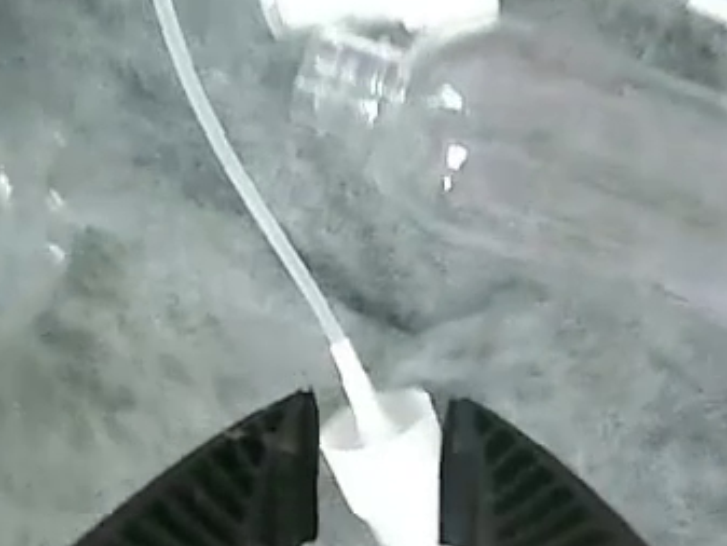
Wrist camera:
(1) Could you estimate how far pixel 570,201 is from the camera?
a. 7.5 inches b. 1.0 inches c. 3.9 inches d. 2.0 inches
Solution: a
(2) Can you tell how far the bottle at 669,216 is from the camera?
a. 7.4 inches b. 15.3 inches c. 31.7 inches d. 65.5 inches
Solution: a
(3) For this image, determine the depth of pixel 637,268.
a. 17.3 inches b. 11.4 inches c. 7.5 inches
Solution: c
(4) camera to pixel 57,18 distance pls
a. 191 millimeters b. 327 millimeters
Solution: a
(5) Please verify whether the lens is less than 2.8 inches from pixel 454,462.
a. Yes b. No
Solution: b
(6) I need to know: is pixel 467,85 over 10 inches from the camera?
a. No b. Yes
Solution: a
